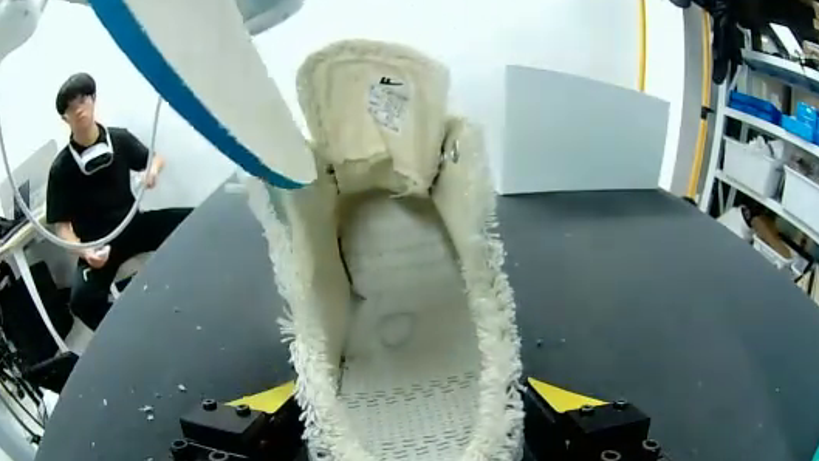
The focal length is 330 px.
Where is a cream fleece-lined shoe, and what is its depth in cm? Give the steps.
Location: (442, 410)
Edges: (288, 309), (500, 265)
Span in the image = sqrt((500 - 288)^2 + (309 - 265)^2) = 217 px
Physical span ≈ 6.8 cm
Depth = focal length * physical span / span in the image = 330 * 6.8 / 217 = 10.3 cm
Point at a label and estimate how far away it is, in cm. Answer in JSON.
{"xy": [390, 93], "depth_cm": 15.0}
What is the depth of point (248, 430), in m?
0.066
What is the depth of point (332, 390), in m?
0.083
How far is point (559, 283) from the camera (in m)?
0.200
